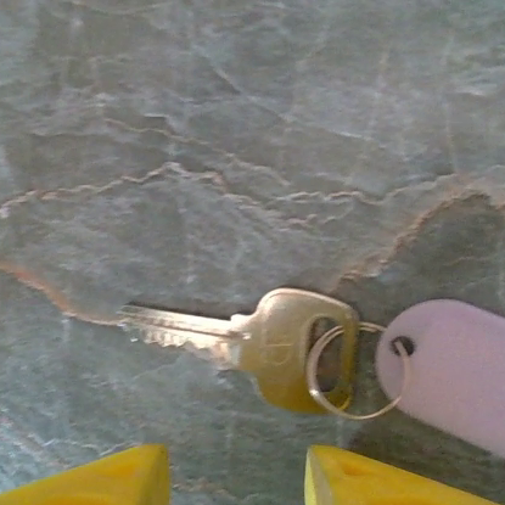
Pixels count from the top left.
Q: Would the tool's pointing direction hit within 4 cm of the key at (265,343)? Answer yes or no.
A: yes
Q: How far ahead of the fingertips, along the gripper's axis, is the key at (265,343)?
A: 0.011 m
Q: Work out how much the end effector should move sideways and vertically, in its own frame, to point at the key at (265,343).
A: right 0.005 m / up 0.021 m
